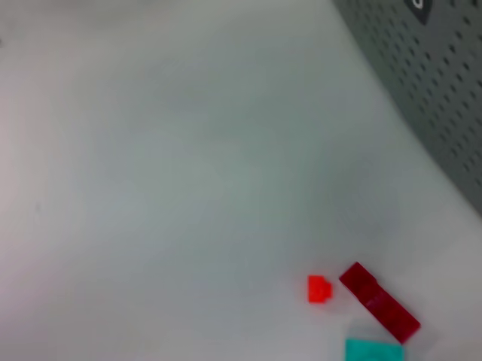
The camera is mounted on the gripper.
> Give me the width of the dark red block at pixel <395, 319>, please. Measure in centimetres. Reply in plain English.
1.5 cm wide.
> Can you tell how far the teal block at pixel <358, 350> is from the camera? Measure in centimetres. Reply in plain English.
Maybe 26.8 cm.
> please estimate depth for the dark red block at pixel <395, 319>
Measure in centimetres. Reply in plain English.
That's 26.9 cm.
